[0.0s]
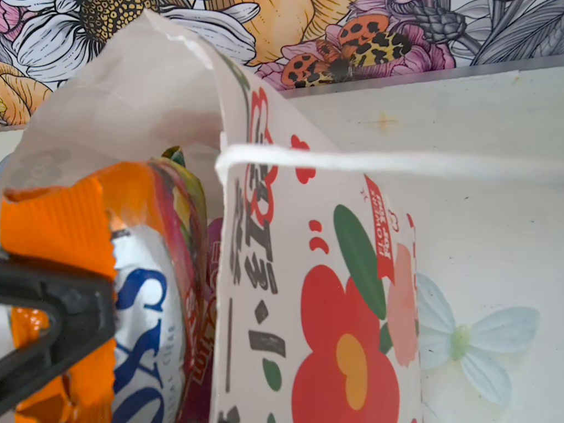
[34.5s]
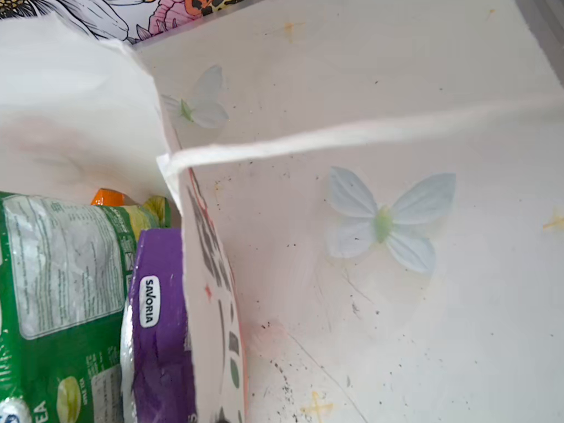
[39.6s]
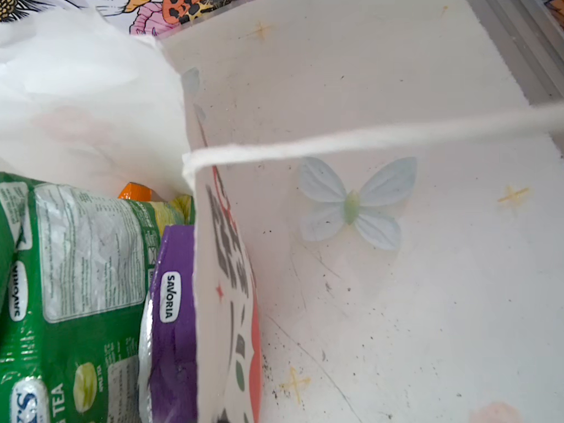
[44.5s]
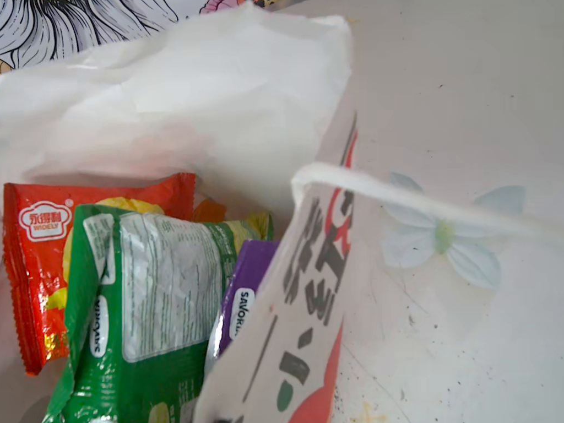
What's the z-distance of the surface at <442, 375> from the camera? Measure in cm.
30.8
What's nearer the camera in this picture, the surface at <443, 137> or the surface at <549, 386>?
surface at <549, 386>
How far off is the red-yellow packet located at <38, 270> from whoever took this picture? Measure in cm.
12.8
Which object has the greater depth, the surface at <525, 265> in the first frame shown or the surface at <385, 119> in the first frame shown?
surface at <385, 119> in the first frame shown
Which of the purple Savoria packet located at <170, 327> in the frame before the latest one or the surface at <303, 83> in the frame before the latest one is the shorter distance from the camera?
purple Savoria packet located at <170, 327> in the frame before the latest one
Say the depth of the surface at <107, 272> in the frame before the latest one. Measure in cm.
15.8
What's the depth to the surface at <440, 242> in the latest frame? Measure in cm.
34.4
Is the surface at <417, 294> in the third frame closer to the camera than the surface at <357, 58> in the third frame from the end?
Yes.
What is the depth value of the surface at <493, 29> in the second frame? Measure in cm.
40.5
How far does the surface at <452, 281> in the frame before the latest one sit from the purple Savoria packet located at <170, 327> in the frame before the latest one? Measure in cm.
24.8
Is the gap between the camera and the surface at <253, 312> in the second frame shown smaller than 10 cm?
No.
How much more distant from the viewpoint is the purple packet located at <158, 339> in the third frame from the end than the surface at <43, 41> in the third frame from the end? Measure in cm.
3.4
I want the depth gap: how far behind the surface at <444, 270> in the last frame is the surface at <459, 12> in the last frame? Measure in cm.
8.8
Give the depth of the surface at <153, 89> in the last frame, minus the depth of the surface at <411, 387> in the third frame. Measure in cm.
-16.5
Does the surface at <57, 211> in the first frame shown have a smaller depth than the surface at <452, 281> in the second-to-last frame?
Yes.
